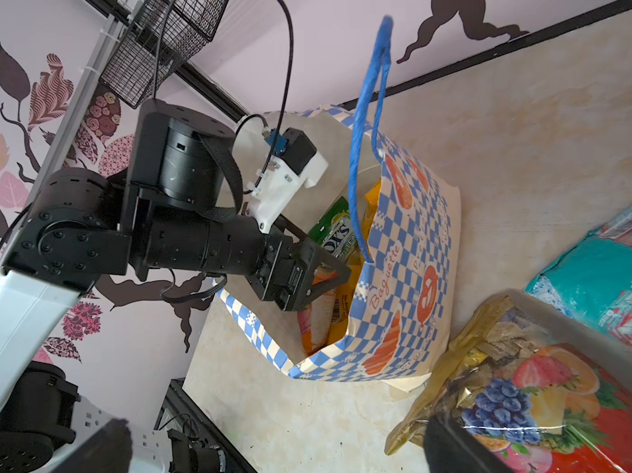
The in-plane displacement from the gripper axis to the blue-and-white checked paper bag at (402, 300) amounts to 0.104 m right and 0.056 m down.
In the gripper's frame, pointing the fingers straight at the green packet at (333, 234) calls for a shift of 0.089 m right and 0.107 m down.
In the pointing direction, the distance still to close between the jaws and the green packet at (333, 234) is 0.425 m.
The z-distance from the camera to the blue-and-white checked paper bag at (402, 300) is 0.260 m.
